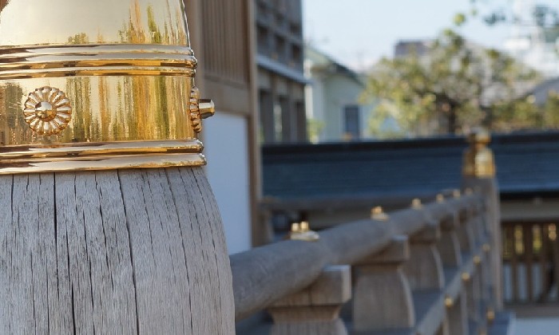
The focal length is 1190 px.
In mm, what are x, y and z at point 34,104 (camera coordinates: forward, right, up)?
(1082, -222, 58)

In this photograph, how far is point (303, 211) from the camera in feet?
41.9

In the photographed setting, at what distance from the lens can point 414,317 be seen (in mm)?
3633

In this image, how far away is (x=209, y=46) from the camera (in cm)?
679

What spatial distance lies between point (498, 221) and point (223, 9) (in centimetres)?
597

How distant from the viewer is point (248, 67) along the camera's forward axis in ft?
26.3

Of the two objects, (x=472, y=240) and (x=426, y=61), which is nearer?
(x=472, y=240)

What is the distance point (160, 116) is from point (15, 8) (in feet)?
0.55

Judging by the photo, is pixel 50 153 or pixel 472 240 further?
pixel 472 240

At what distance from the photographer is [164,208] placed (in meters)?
1.11

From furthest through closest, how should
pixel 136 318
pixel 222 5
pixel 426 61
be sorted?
pixel 426 61 → pixel 222 5 → pixel 136 318

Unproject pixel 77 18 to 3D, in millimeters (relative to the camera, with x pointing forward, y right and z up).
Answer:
(1092, -185, 137)

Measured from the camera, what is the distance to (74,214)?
1.06m

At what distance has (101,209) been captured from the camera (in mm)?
1066

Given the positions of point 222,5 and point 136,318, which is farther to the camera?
point 222,5

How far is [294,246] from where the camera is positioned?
228 cm

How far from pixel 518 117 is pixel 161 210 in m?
36.1

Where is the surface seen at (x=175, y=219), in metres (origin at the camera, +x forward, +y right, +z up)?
(1.11, -0.10, -0.05)

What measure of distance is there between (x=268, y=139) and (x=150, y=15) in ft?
61.3

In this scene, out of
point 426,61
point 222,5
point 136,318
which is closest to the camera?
point 136,318

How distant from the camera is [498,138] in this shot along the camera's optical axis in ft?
52.5

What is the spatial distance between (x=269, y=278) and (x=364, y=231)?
48.3 inches

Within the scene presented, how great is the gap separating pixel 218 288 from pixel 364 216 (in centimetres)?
1254
